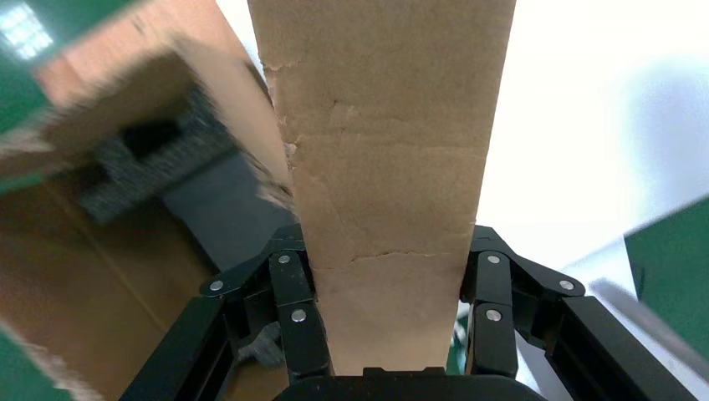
Could you estimate how far the point at (x=503, y=106) is from the camera? Tell me briefly.
49.1 centimeters from the camera.

what depth is the point at (x=620, y=152) at
Tell me briefly.
Approximately 49.7 centimeters.

what is distance of the point at (x=589, y=162) to the camera
Answer in a sentence.
I'd estimate 50.3 centimeters.

How far is the point at (x=502, y=132) from me, looking through this camera? Tell me briefly.
Close to 50.1 centimeters.

